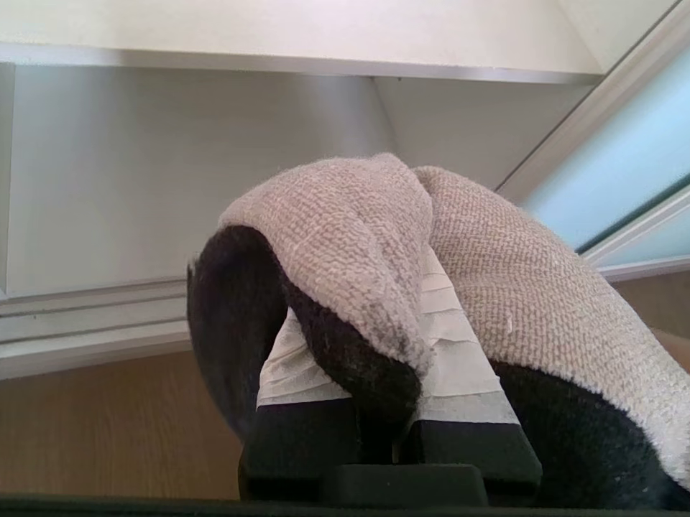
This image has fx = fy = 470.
the spot at pixel 165,257 compared to the spot at pixel 0,327, nearer: the spot at pixel 0,327
spatial distance the spot at pixel 481,164 to the spot at pixel 233,159: 44cm
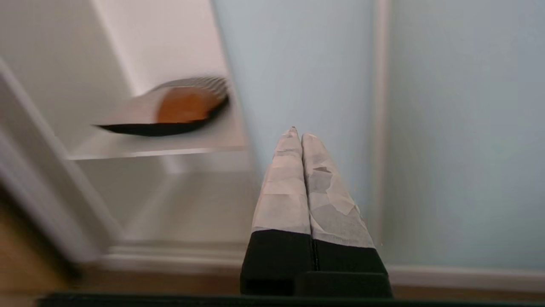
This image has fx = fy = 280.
the spot at pixel 67,112 compared to the spot at pixel 214,212, nearer: the spot at pixel 67,112
spatial distance the spot at pixel 190,250 to the spot at pixel 214,212: 19cm
